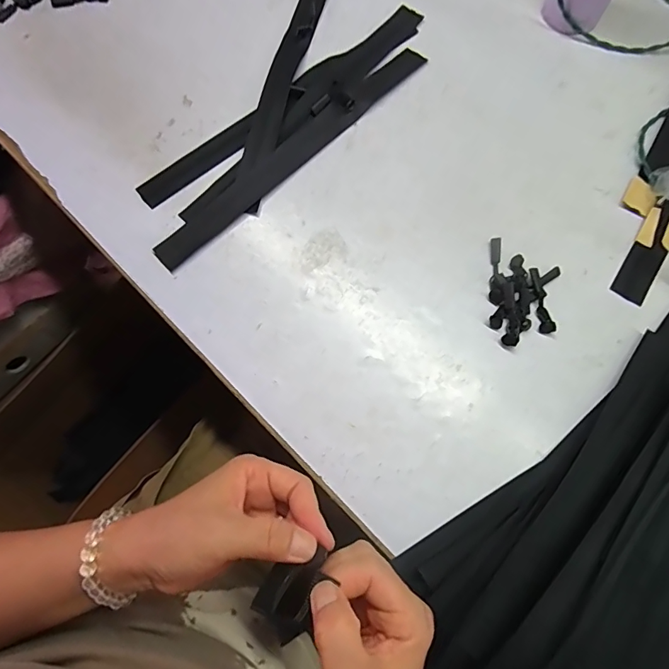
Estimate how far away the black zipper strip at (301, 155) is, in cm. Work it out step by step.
Edges: (161, 262), (417, 53)
Actual size ≈ 33.6 cm
Apparent size = √((417 − 161)² + (262 − 53)²) = 330 px
Focal length ≈ 430 px
Depth = focal length × actual size / apparent size = 430 × 33.6 / 330 = 43.8 cm
